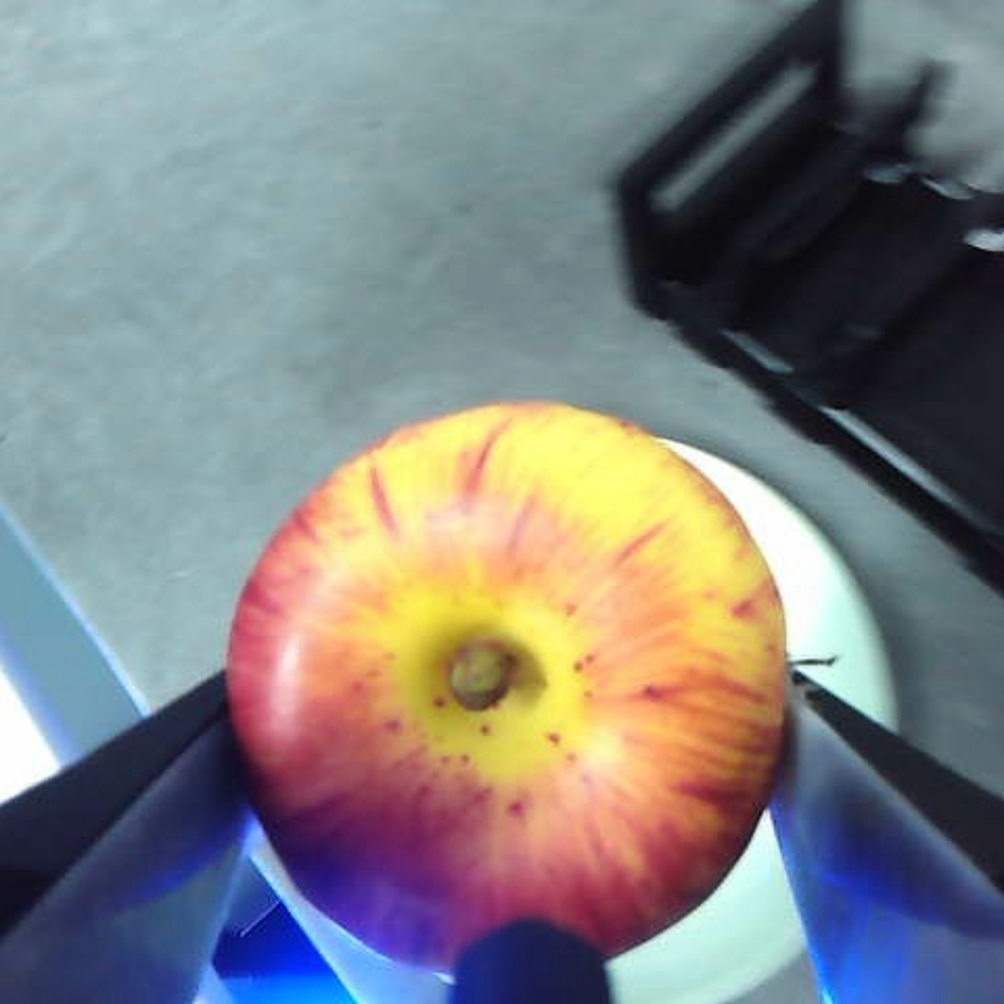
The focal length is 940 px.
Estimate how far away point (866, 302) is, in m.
0.376
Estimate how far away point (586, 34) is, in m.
0.464
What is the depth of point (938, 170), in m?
0.400
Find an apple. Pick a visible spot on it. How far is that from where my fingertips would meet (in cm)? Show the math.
Where the fingertips would meet: pixel (515, 681), depth ~ 13.4 cm
Apple: pixel (507, 678), depth ~ 11.3 cm
Forward = object depth - fingertip depth = 11.3 - 13.4 = -2.1 cm
Right of the fingertips ~ -0.1 cm
Down from the fingertips ~ -0.4 cm
Total distance = sqrt(forward**2 + right**2 + down**2) = sqrt((-2.1)**2 + (-0.1)**2 + (-0.4)**2) = 2.1 cm
